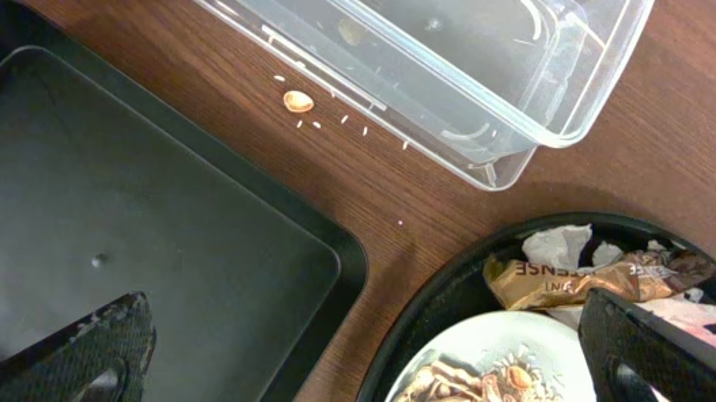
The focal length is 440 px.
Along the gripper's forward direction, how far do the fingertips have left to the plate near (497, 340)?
13.5 cm
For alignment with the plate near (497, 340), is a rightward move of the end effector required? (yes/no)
yes
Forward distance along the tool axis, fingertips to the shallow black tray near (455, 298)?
15.7 cm
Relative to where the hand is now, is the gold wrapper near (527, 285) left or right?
right
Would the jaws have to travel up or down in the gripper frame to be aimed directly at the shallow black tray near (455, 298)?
down
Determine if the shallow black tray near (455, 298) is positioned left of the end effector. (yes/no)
no
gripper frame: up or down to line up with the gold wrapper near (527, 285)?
down
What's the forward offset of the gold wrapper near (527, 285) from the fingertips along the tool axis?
14.2 cm
